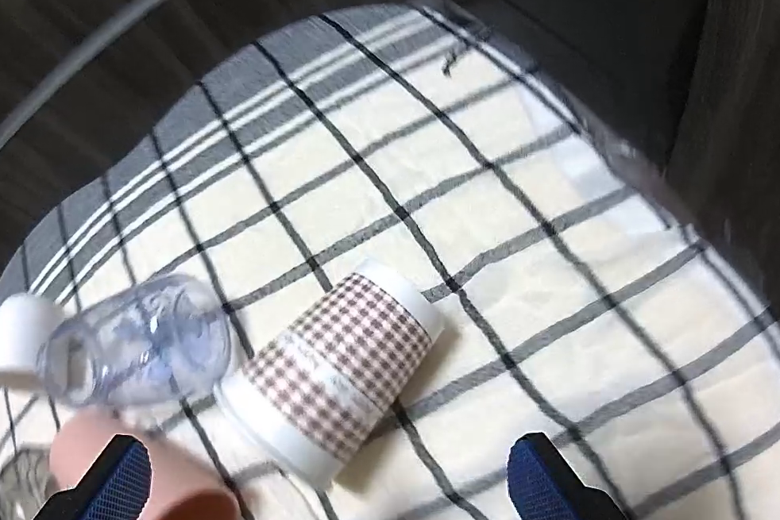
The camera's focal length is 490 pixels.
### What does the brown houndstooth paper cup located at (310, 399) measure across? Report lengths in m. A rough figure will do. Digits only.
0.06

### Distance, the brown houndstooth paper cup located at (310, 399) to the white cup located at (27, 321)? Report lengths in m. A rough figure will do. Digits only.
0.24

### How long is the brown houndstooth paper cup located at (310, 399) please? Report lengths in m. A rough figure will do. Digits only.
0.09

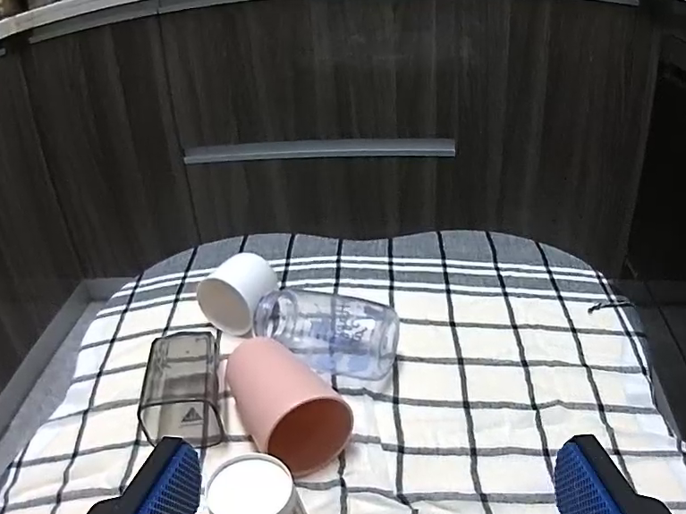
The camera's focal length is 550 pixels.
### What does the pink cup measure across? Report lengths in m. A rough figure will do. Digits only.
0.07

### How long is the pink cup please? Report lengths in m. A rough figure will do. Digits only.
0.12

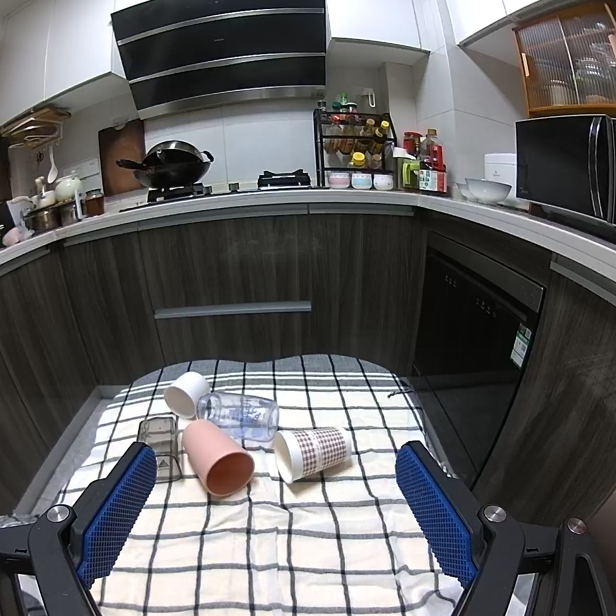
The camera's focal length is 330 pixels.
### What does the white cup located at (304, 451) measure across? Report lengths in m. A rough figure will do. Digits only.
0.06

